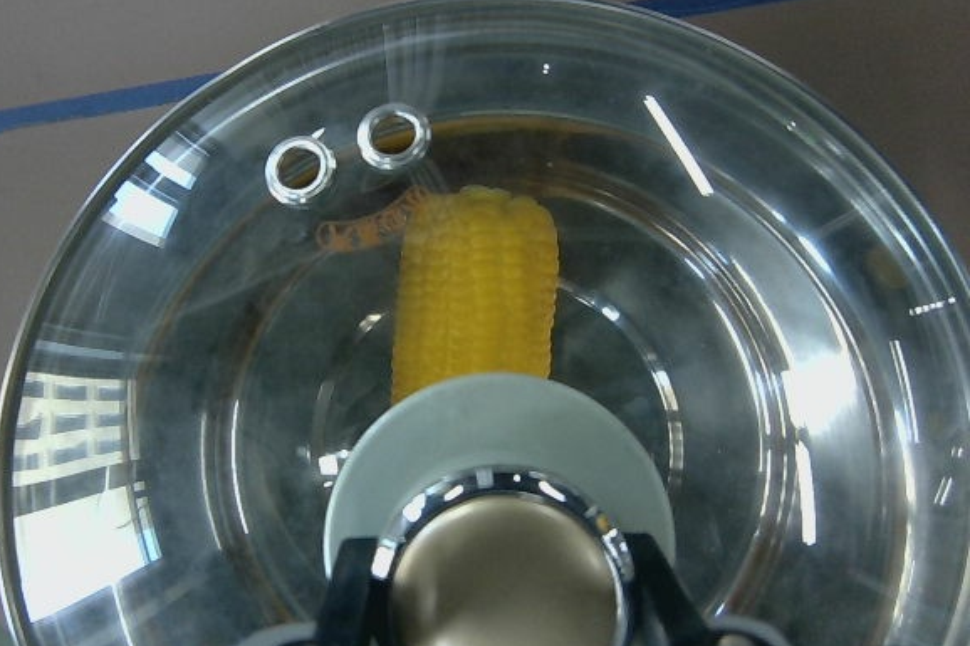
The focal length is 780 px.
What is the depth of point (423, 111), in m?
0.209
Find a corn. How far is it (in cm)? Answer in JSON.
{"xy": [479, 265], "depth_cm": 22.5}
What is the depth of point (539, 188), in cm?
23.9
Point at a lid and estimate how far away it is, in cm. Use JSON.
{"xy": [714, 262], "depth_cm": 24.4}
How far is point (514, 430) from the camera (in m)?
0.152
